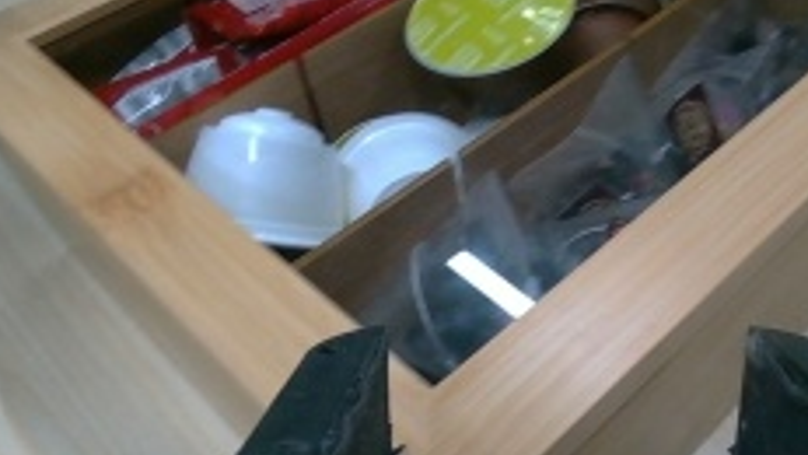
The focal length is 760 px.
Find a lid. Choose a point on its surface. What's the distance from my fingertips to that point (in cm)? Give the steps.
Where the fingertips would meet: at (559, 376), depth: about 11.2 cm
Lid: at (491, 12), depth: about 23.4 cm
Forward = object depth - fingertip depth = 23.4 - 11.2 = 12.2 cm
Right of the fingertips: about -1.1 cm
Down from the fingertips: about -10.5 cm
Distance = sqrt(forward^2 + right^2 + down^2) = sqrt(12.2^2 + (-1.1)^2 + (-10.5)^2) = 16.1 cm
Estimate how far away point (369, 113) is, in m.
0.258
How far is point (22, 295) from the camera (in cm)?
28.1
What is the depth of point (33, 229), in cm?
30.3
